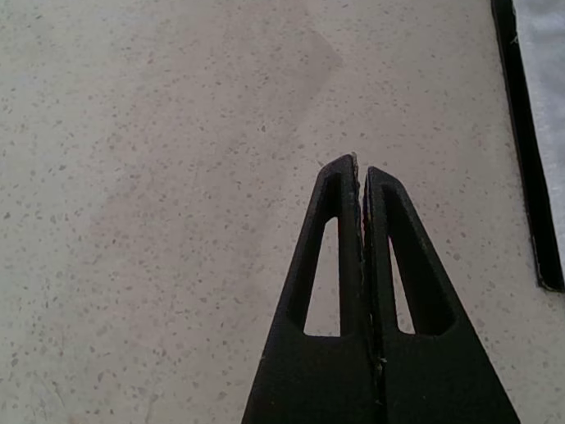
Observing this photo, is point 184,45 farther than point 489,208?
Yes

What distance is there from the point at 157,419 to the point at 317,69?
0.828 ft

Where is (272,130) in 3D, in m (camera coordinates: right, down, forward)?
(-0.006, -0.054, 0.356)

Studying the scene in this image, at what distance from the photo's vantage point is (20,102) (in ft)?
1.206

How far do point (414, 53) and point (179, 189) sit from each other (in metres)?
0.202

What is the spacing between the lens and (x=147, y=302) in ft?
0.977

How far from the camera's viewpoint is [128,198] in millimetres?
330

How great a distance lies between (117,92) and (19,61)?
0.080 metres

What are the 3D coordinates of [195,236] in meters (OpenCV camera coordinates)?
(-0.051, 0.014, 0.317)

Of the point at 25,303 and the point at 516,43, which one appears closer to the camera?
the point at 25,303

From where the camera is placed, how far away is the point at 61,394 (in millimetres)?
276

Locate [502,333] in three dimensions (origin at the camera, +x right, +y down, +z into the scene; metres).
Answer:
(0.120, 0.066, 0.288)

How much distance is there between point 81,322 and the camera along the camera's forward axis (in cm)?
29.3

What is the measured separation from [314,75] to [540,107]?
15.8cm

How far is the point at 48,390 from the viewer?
277 millimetres

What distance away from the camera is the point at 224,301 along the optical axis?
0.978 feet

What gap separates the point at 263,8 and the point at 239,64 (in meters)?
0.063

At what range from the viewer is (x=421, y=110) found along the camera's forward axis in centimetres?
36.7

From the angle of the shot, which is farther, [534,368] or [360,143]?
[360,143]

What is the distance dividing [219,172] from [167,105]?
0.220 ft

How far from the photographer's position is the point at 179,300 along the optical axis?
0.298 meters
